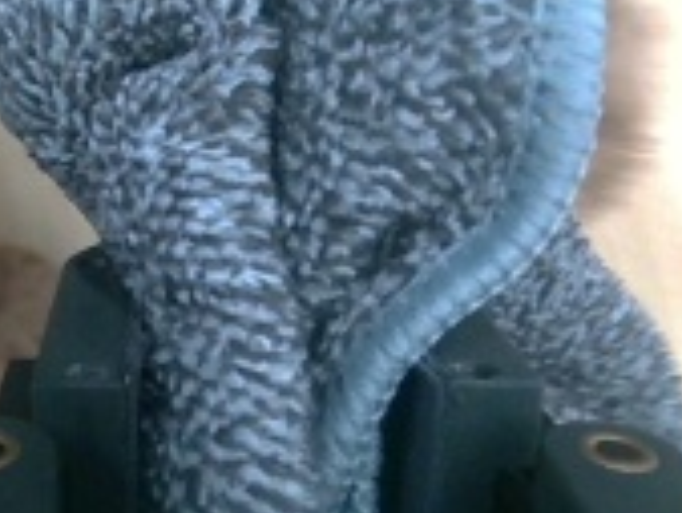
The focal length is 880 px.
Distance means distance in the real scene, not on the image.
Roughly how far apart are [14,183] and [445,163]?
0.677 feet

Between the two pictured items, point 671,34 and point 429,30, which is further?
point 671,34

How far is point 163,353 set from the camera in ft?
0.264

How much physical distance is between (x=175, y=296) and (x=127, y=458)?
16 mm

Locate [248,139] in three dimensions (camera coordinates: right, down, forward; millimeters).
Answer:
(-9, -11, 85)

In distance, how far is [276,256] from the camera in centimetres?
8.3

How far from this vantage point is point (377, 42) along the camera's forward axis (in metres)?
0.084

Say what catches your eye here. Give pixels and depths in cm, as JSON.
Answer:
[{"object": "grey terry cloth", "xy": [284, 78], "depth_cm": 8.8}]

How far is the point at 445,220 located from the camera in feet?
0.276

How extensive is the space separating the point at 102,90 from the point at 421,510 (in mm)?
51

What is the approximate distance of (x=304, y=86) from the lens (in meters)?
0.086

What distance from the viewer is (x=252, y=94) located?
0.282 feet

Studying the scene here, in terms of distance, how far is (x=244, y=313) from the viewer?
80 millimetres

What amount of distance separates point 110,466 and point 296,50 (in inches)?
1.71

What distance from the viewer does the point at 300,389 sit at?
0.080 m

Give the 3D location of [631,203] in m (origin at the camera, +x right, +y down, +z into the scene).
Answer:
(0.089, -0.017, 0.300)

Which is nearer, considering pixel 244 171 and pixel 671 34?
pixel 244 171
